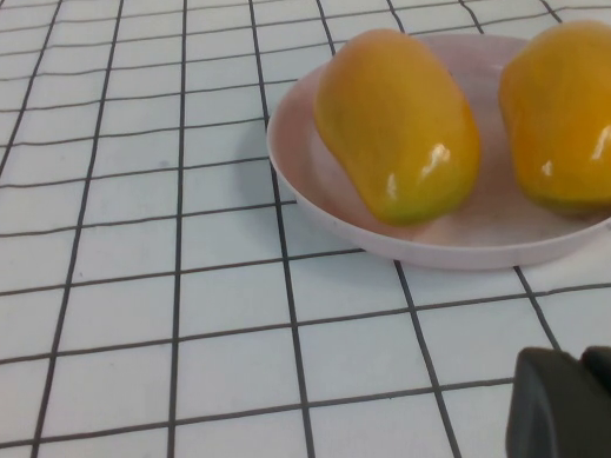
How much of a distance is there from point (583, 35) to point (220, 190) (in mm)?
181

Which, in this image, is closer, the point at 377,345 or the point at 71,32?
the point at 377,345

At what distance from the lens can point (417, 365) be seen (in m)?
0.263

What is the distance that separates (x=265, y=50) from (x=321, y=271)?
21.4 centimetres

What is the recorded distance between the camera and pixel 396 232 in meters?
0.312

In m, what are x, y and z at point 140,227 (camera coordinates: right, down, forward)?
(-0.079, -0.001, 0.338)

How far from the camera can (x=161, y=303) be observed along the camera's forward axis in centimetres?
29.9

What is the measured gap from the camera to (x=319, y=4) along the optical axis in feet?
1.686

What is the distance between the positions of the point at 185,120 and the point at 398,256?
0.173 meters

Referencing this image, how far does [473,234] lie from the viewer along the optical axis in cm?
31.0

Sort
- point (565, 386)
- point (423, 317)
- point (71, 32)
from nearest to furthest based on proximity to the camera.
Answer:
point (565, 386) → point (423, 317) → point (71, 32)

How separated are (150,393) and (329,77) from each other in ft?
0.564

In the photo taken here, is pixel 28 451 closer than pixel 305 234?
Yes

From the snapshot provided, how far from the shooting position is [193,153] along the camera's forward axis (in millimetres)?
383

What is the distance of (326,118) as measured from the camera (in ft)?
1.094

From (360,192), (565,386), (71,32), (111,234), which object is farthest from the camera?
(71,32)

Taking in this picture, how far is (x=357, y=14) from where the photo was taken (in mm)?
495

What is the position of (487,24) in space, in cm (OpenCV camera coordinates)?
(11.8, -13.2, 46.8)

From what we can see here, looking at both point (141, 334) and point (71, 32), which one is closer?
point (141, 334)

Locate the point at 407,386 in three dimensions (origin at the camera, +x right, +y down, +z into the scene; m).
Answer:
(0.037, 0.057, 0.256)

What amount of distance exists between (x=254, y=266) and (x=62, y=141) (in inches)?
6.26

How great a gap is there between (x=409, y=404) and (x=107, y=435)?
10.8cm

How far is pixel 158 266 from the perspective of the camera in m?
0.316
